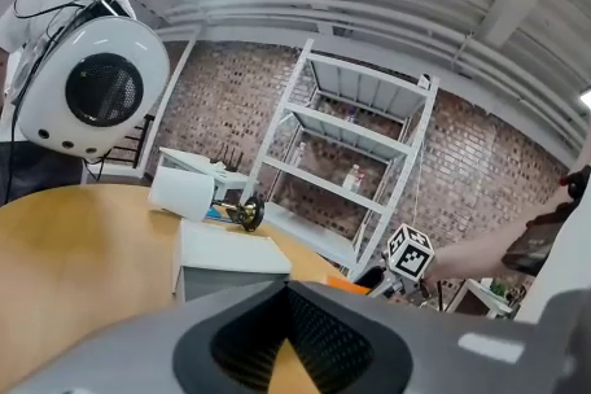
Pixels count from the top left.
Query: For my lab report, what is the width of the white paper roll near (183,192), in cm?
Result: 18 cm
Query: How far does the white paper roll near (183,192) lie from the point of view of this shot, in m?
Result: 0.54 m
